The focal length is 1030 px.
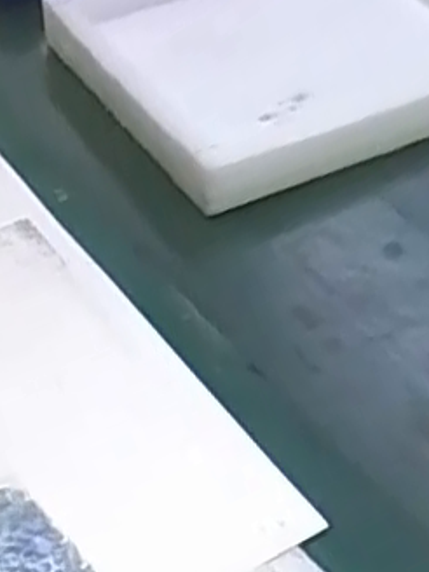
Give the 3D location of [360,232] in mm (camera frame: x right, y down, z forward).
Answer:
(105, -38, 770)

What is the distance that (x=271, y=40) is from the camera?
0.946 meters

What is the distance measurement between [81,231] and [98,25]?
26.2cm

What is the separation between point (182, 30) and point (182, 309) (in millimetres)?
348

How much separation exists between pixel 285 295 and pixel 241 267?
45 millimetres

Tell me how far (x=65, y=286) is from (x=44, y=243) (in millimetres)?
49

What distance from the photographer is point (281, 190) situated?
0.794 meters

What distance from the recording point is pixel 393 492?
595 millimetres

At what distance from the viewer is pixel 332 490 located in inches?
23.18

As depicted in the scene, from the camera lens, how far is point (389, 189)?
817mm

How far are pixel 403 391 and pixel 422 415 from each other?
2.2 centimetres

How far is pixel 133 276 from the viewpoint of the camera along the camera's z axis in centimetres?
72.8

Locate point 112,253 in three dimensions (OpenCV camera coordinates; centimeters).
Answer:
(-7.4, -2.3, 74.6)

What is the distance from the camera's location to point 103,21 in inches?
37.04

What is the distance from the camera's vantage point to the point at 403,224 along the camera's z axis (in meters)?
0.784

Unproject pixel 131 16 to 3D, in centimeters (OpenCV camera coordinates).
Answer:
(-7.6, -24.2, 94.8)

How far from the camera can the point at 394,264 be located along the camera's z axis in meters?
0.748
